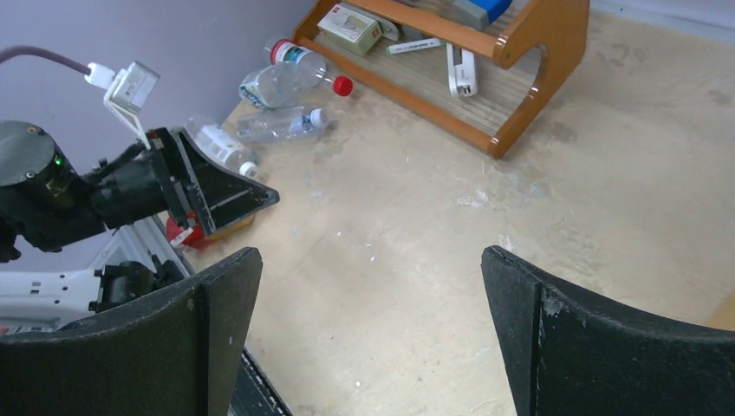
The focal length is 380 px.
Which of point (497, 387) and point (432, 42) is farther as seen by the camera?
point (432, 42)

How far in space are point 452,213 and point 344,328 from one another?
216mm

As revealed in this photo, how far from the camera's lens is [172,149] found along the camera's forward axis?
334mm

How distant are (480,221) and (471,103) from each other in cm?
18.2

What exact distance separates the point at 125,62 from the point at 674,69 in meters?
0.82

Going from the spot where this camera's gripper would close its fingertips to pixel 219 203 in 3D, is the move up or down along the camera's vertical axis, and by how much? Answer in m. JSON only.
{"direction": "up", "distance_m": 0.025}

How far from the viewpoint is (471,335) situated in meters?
0.44

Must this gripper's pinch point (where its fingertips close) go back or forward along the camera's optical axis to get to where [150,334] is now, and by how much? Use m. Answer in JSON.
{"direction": "back", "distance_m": 0.074}

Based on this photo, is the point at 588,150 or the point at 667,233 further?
the point at 588,150

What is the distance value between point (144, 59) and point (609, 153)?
752 mm

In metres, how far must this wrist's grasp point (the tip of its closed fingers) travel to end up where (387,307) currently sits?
0.37

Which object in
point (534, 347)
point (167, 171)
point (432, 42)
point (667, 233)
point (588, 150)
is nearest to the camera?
point (534, 347)

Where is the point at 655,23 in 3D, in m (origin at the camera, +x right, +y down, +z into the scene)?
(0.366, -0.246, 0.480)

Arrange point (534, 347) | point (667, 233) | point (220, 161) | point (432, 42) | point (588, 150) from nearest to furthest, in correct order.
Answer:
point (534, 347)
point (667, 233)
point (588, 150)
point (432, 42)
point (220, 161)

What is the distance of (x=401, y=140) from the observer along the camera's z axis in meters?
0.58

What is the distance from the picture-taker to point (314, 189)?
2.040 ft

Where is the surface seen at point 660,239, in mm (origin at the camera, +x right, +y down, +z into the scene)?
(308, 29, 399)

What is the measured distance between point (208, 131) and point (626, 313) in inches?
28.79

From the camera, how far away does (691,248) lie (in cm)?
38.4

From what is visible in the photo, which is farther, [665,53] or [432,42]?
[432,42]

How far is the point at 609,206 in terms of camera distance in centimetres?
42.9

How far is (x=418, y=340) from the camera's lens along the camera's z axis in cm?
46.8

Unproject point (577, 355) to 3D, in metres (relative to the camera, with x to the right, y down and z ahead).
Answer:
(0.044, 0.031, 0.080)

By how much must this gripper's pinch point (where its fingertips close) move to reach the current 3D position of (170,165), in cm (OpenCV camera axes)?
(-18.7, -6.0, 19.3)

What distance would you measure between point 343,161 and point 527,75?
302 mm

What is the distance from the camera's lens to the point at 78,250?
0.77 metres

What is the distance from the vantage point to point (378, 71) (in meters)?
0.64
